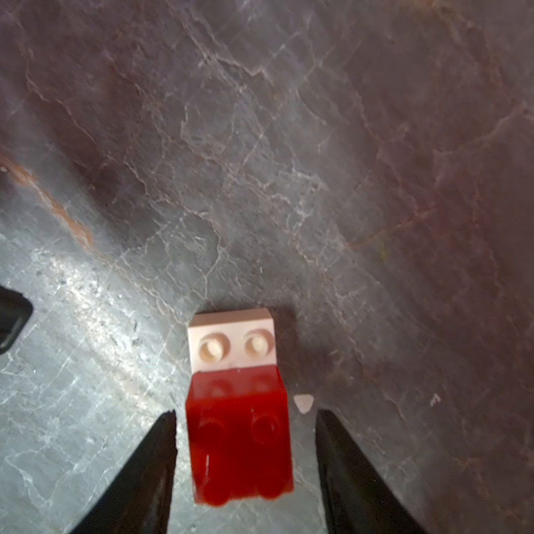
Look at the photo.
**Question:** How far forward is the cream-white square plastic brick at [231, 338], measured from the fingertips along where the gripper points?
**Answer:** Still 23 mm.

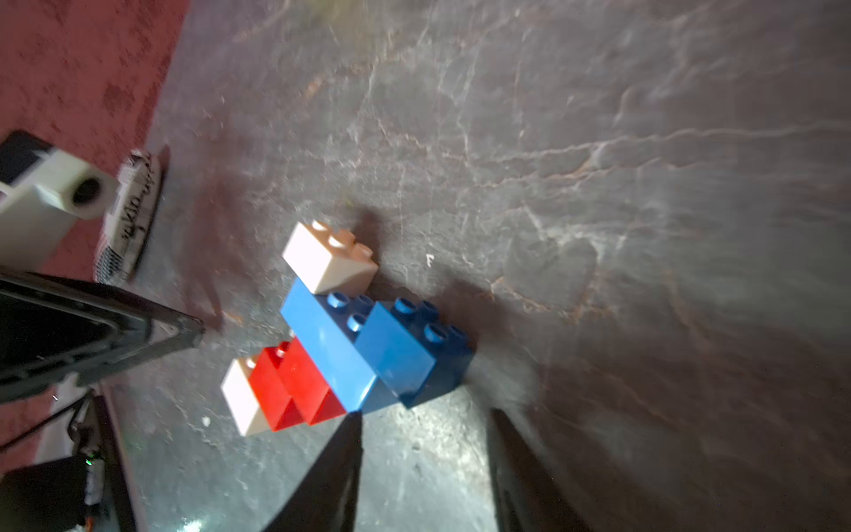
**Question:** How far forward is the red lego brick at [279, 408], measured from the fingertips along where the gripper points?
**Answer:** Still 28 mm.

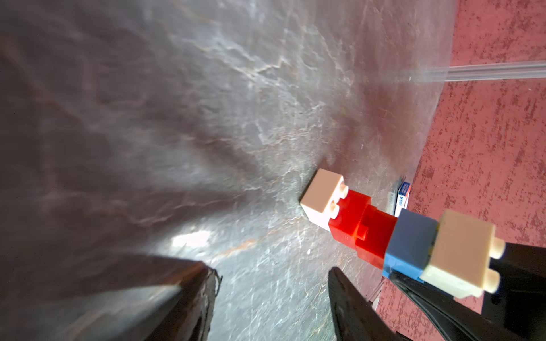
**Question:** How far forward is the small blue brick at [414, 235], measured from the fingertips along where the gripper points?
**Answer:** Still 25 mm.

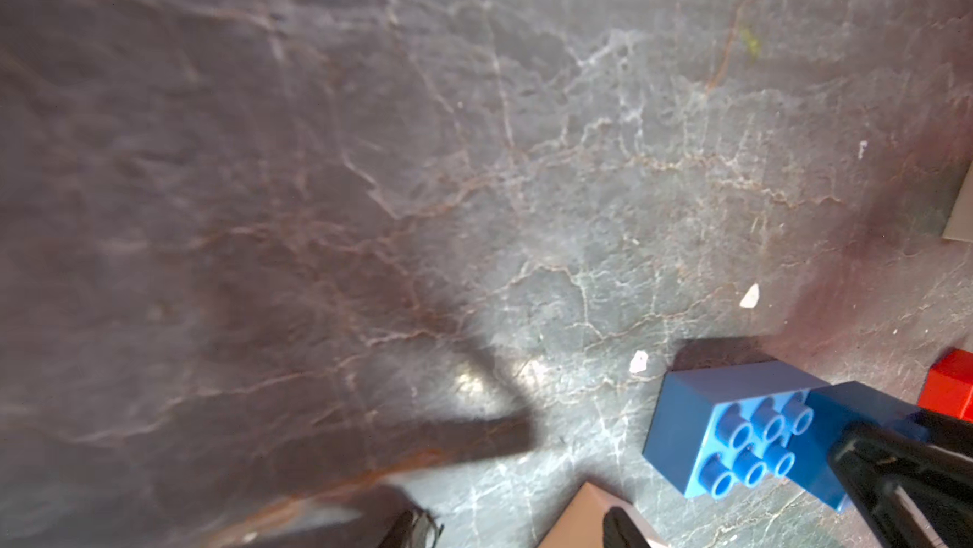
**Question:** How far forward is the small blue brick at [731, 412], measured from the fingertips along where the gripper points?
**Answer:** Still 24 mm.

